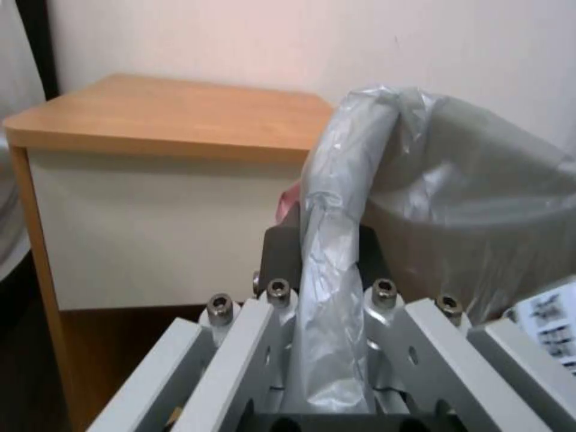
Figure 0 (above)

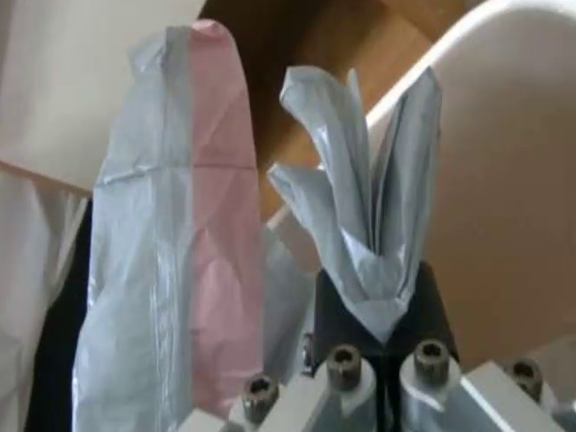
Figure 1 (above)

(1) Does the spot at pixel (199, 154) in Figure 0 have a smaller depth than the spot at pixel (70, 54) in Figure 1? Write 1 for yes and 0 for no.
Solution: 1
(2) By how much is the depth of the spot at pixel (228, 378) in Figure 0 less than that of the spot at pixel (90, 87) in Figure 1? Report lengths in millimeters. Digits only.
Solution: 376
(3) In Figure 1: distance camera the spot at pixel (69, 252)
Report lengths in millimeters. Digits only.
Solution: 597
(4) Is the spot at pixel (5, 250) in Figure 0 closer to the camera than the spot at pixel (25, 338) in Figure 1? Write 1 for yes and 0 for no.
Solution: 1
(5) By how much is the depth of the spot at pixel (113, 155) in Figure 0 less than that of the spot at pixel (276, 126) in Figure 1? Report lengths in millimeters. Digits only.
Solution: 410
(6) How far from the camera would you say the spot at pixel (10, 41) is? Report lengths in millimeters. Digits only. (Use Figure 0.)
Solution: 396
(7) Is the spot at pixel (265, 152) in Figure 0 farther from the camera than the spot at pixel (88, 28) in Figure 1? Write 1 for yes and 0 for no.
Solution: 0
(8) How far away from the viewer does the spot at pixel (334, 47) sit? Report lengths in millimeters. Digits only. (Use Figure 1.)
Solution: 584
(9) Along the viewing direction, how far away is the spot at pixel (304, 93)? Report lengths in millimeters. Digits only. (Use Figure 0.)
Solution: 628
